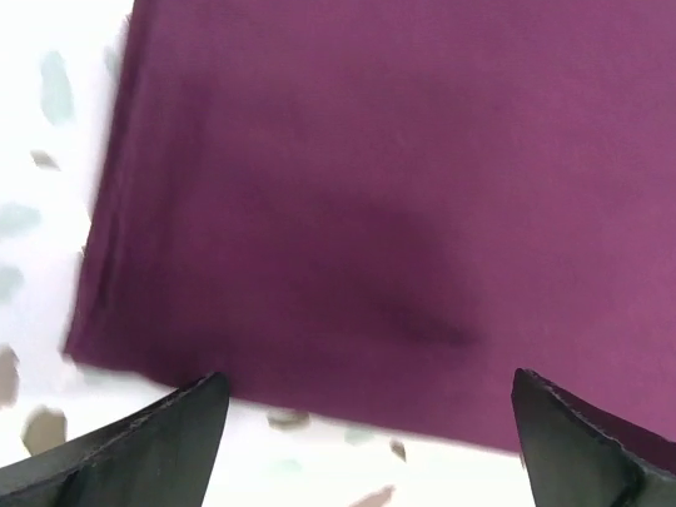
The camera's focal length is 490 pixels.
The separation between the fingertips and the purple cloth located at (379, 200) measures 5 cm.
